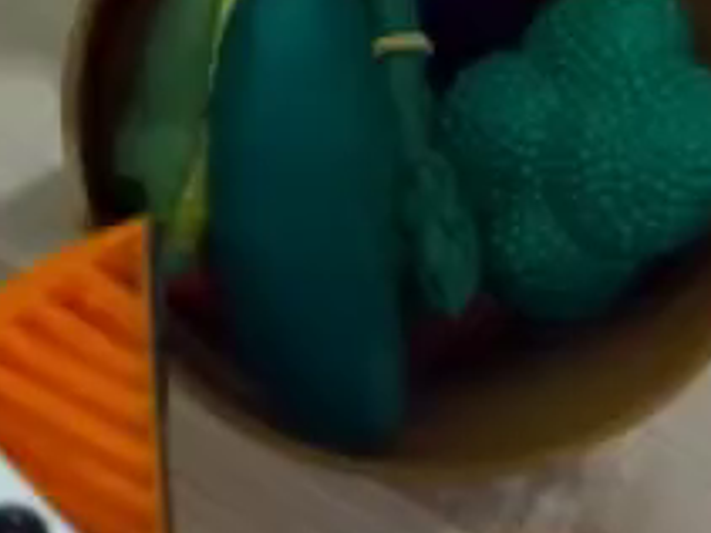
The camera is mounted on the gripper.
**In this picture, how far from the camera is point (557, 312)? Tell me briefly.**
The camera sees point (557, 312) at a depth of 256mm.

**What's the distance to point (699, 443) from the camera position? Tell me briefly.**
The depth of point (699, 443) is 351mm.

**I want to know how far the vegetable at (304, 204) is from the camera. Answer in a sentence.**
Along the camera's viewing axis, the vegetable at (304, 204) is 215mm out.

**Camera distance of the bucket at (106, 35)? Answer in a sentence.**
The bucket at (106, 35) has a depth from the camera of 240mm.

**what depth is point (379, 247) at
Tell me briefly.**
The distance between the lens and point (379, 247) is 227mm.

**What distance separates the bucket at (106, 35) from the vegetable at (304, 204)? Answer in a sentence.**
Between the bucket at (106, 35) and the vegetable at (304, 204), the distance is 59mm.

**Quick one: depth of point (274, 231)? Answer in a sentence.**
The distance from the camera to point (274, 231) comes out to 216mm.

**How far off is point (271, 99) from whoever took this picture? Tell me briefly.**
The range from the camera to point (271, 99) is 211mm.

